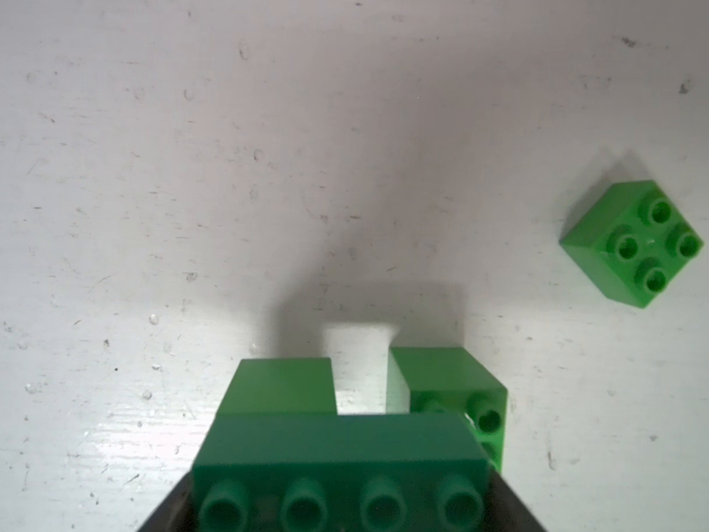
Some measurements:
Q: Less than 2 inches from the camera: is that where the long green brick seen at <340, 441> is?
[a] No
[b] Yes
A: a
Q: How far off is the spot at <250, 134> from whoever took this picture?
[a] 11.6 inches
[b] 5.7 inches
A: b
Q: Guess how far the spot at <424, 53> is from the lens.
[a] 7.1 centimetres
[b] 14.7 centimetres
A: b
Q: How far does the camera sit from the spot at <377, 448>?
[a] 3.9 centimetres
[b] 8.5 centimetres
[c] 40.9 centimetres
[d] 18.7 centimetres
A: b
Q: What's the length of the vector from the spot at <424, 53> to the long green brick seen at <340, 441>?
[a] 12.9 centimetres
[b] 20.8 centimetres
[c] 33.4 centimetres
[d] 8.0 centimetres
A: a
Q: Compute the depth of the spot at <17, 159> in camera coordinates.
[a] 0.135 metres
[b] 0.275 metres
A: a
